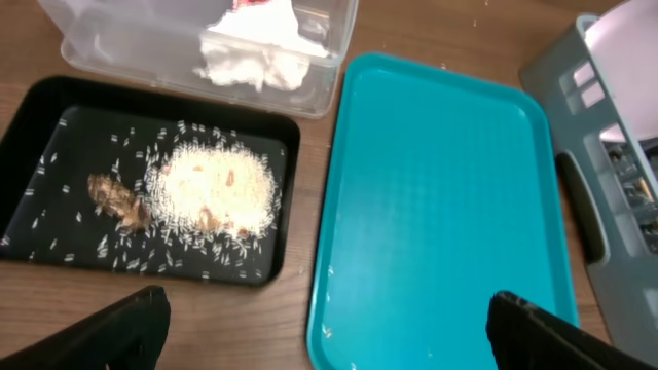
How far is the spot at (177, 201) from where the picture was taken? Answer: approximately 344 millimeters
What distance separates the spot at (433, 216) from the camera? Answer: approximately 401 millimeters
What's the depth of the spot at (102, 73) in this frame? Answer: approximately 381 millimeters
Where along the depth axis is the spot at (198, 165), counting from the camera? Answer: approximately 362 millimeters
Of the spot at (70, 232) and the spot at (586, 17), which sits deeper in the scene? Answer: the spot at (586, 17)
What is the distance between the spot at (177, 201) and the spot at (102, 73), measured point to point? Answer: approximately 184 millimeters
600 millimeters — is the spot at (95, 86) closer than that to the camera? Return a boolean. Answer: true
